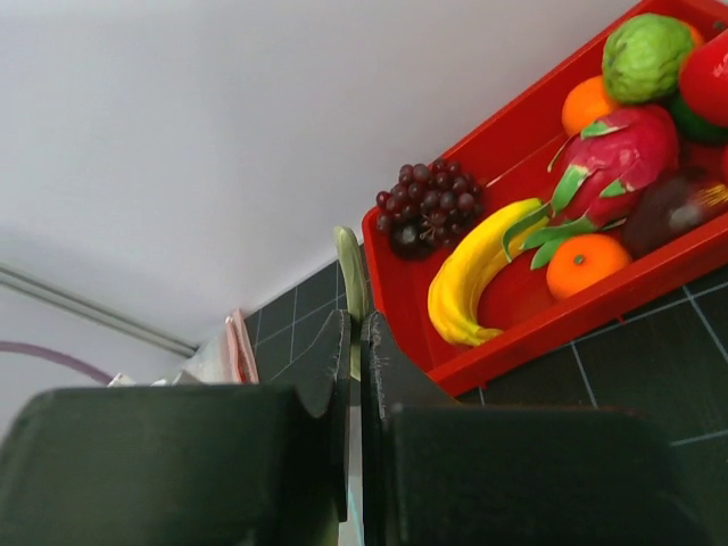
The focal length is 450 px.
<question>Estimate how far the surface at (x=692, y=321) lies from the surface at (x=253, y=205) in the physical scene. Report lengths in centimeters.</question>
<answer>Approx. 58.3 cm.</answer>
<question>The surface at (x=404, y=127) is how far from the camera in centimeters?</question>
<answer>Approx. 60.8 cm.</answer>
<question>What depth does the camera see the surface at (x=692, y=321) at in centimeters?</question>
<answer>Approx. 36.8 cm.</answer>
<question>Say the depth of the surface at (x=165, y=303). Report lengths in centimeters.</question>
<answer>Approx. 89.6 cm.</answer>
